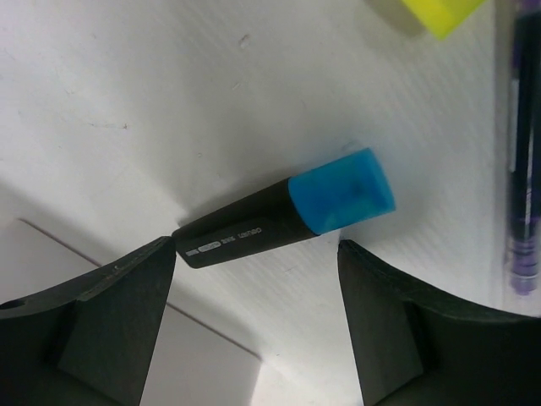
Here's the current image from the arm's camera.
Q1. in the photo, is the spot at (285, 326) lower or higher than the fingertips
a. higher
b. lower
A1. b

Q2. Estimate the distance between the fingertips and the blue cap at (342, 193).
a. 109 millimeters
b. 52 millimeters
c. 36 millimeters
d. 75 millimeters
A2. b

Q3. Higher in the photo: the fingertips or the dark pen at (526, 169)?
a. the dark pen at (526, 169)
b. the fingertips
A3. a

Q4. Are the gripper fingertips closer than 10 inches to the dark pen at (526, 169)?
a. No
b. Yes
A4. b

